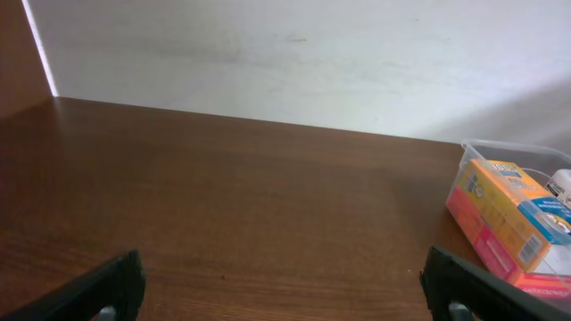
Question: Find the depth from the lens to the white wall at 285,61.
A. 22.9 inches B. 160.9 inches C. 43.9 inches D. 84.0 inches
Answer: A.

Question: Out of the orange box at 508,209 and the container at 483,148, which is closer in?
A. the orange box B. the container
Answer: A.

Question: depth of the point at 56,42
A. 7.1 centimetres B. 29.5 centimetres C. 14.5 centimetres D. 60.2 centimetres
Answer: D.

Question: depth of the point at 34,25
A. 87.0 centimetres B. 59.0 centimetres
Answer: B.

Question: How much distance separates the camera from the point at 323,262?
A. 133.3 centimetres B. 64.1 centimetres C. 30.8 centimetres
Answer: C.

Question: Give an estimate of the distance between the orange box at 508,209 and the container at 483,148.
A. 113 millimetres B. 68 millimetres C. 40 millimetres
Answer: A.

